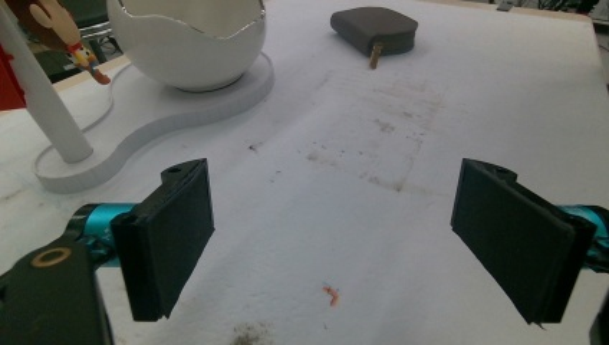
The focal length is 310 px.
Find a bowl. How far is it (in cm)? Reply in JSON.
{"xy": [191, 40], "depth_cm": 24.2}
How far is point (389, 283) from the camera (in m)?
0.167
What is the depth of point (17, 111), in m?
0.310
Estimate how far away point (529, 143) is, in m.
0.256
